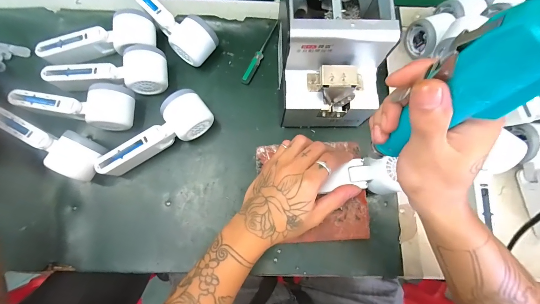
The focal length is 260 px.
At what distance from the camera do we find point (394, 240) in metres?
0.380

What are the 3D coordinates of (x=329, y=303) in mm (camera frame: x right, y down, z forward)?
(113, 289, 500)

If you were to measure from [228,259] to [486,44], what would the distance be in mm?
283

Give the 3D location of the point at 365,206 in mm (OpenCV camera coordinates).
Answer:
(127, 73, 349)

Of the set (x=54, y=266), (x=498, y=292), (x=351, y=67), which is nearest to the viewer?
(x=498, y=292)

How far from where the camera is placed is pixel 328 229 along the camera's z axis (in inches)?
13.43

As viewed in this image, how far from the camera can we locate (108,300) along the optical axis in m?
0.459

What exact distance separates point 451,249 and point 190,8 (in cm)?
48.9

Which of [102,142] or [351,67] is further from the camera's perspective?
[102,142]

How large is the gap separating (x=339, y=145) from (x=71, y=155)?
1.177ft

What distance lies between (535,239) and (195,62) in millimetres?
569

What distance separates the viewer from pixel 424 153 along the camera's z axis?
0.188m

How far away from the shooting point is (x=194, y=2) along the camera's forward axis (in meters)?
0.441

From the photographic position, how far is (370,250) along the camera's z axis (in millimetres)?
381

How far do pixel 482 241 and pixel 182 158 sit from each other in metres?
0.368

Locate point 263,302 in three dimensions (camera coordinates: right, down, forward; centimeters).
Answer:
(-1.2, 28.3, 49.1)

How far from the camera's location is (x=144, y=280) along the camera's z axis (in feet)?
1.658

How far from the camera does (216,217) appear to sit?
0.379 meters

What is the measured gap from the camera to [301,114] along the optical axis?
0.404m

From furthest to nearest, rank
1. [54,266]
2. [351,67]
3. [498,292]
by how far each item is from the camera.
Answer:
1. [54,266]
2. [351,67]
3. [498,292]

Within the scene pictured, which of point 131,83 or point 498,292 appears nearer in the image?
point 498,292
